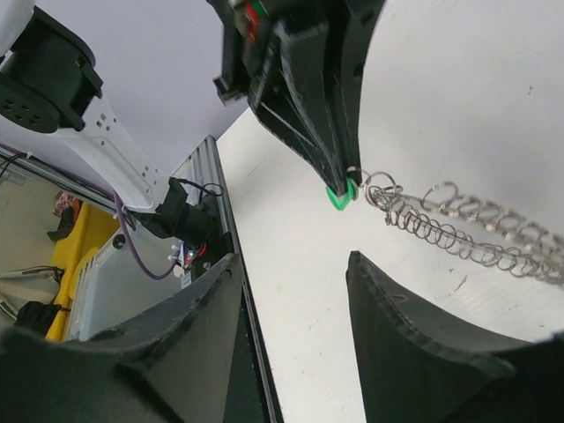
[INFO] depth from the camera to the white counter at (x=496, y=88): 0.40 m
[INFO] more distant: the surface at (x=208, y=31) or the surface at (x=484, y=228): the surface at (x=208, y=31)
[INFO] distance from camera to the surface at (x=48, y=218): 3.16 m
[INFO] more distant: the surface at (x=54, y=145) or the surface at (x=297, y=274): the surface at (x=54, y=145)
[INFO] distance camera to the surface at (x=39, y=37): 0.37 m
